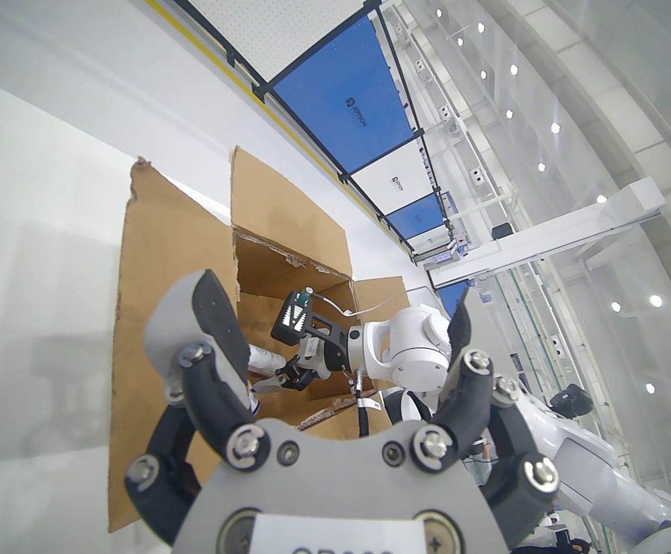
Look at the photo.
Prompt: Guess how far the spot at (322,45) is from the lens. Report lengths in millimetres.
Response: 1865

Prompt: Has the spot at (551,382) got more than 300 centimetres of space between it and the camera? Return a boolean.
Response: true

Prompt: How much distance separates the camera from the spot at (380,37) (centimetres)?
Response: 196.5

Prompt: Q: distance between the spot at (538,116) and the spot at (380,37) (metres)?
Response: 5.076

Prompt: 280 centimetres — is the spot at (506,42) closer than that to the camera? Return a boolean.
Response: false

